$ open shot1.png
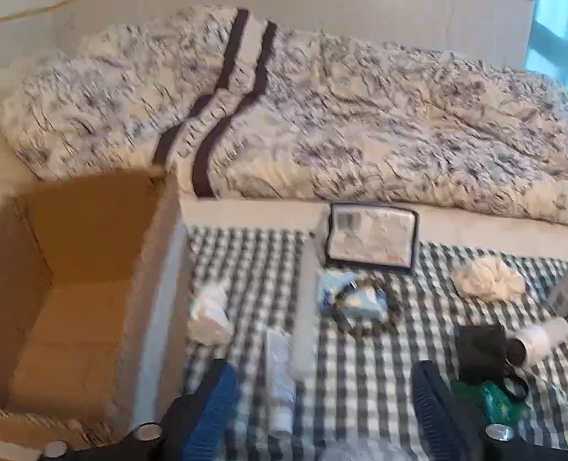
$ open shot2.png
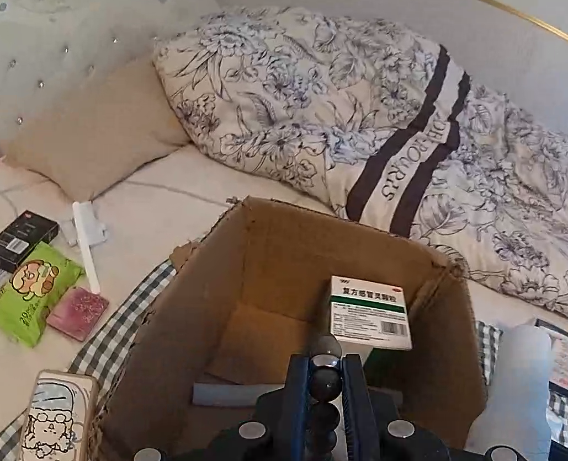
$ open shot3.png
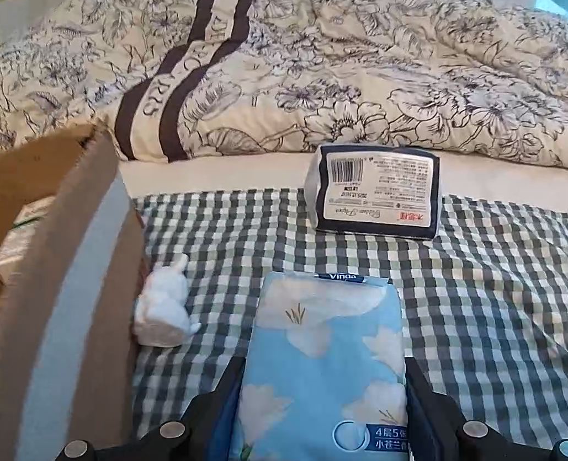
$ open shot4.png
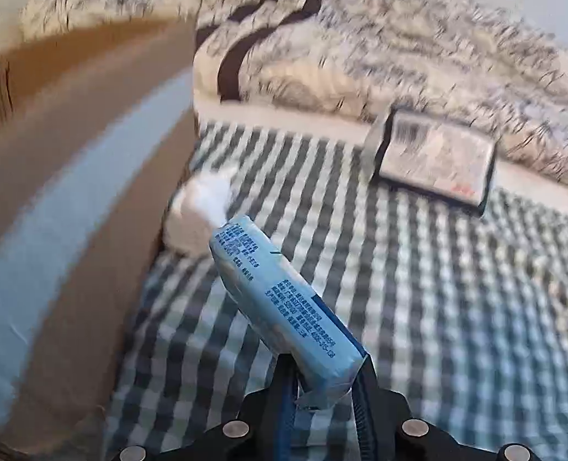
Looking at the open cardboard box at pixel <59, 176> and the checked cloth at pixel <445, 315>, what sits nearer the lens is the open cardboard box.
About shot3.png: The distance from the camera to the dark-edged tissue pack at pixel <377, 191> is 30.0 cm.
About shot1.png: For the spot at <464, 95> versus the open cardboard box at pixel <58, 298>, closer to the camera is the open cardboard box at pixel <58, 298>.
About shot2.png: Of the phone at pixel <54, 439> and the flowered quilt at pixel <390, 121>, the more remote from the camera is the flowered quilt.
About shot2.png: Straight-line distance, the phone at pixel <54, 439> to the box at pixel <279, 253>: 29.9 cm.
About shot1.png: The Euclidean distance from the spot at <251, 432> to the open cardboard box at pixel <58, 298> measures 30.9 cm.
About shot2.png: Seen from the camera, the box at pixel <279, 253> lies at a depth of 34.2 cm.
